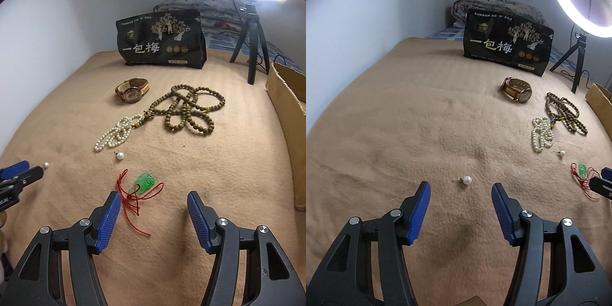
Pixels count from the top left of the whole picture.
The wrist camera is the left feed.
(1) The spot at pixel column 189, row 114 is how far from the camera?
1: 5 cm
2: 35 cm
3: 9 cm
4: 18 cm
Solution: 4
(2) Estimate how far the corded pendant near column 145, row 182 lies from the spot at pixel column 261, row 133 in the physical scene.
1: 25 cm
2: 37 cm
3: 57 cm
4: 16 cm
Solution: 4
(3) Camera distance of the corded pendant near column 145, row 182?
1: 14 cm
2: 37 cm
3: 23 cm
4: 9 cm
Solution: 1
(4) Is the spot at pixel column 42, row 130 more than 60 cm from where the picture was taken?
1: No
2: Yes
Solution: 1
